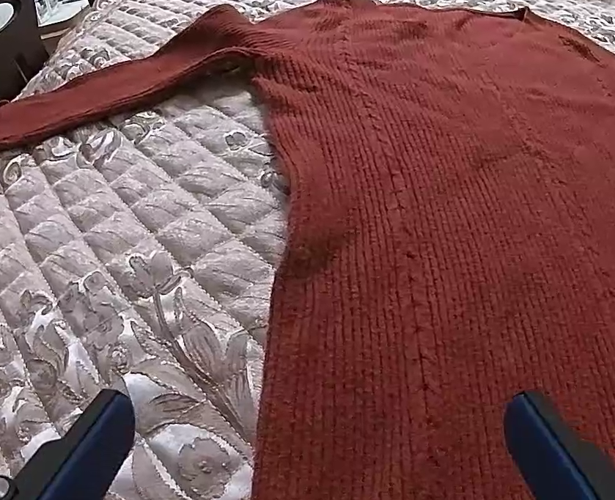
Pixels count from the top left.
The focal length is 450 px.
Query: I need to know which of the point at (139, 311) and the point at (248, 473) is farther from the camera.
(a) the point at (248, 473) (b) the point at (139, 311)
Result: (b)
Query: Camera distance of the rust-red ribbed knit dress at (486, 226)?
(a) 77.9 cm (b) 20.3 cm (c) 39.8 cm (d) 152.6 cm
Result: (b)
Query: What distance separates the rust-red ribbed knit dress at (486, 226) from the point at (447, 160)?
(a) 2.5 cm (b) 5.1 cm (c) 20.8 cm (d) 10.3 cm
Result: (b)
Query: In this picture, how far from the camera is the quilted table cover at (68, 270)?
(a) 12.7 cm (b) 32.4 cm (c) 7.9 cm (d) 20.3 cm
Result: (d)
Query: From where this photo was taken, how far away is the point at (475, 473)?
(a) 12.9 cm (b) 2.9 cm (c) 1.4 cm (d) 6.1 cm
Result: (a)
